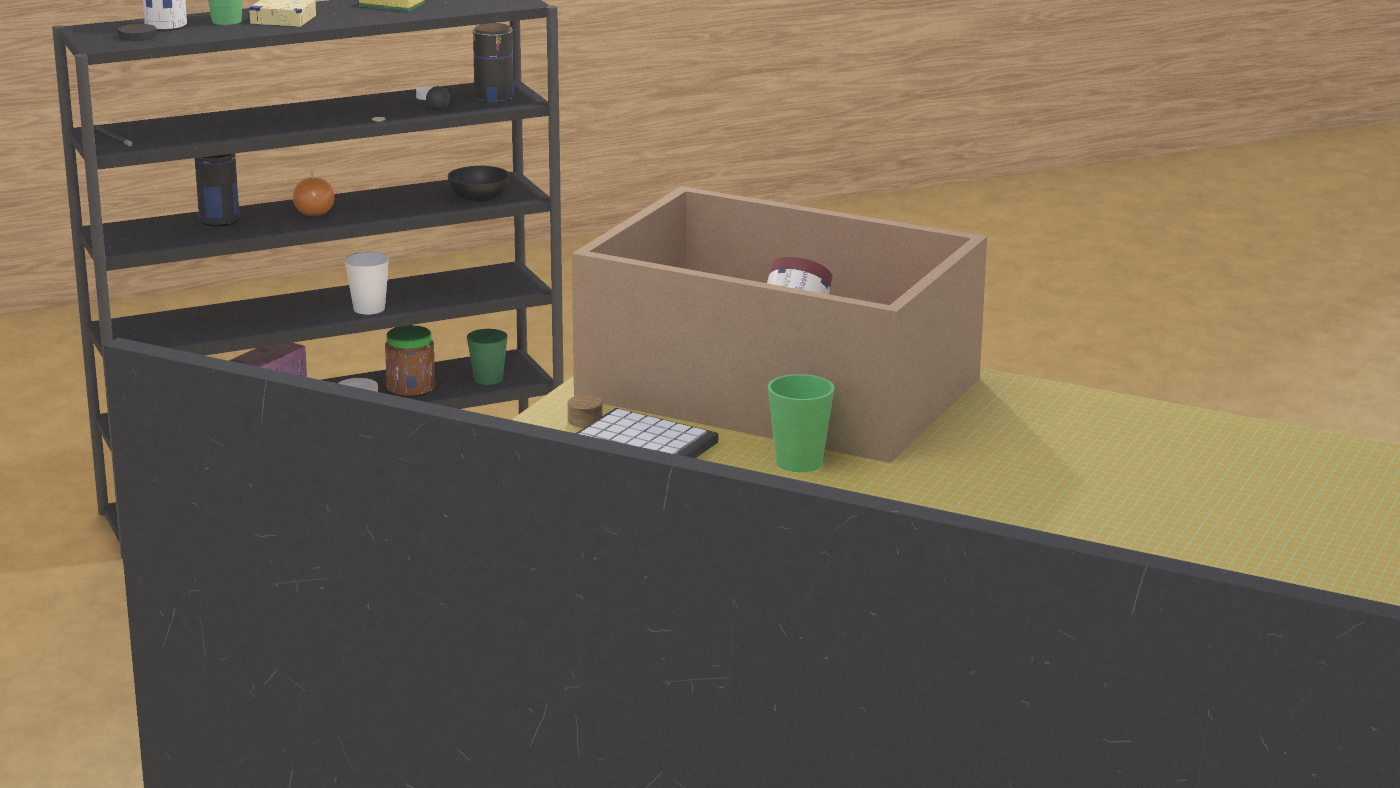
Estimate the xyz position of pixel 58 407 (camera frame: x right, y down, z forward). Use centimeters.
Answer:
(-120.9, 2.5, 481.7)

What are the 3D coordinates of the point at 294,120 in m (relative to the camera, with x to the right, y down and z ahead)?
(-0.662, -0.447, 4.174)

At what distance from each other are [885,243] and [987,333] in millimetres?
2356

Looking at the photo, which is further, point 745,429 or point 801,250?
point 801,250

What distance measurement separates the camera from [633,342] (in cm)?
277.0

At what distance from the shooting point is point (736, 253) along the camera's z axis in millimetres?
2962

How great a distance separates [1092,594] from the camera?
5.877 feet

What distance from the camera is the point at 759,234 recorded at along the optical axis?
9.642ft

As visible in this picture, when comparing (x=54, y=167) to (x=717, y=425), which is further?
(x=54, y=167)

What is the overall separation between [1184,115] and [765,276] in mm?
3563

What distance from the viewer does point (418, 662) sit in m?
2.096

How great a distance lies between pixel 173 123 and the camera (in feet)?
13.632

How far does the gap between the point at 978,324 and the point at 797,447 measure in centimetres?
32.7

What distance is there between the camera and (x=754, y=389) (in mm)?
2721

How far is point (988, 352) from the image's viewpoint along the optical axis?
5.099 metres

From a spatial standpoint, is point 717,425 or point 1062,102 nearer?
point 717,425

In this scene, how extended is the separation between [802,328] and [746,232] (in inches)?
12.09
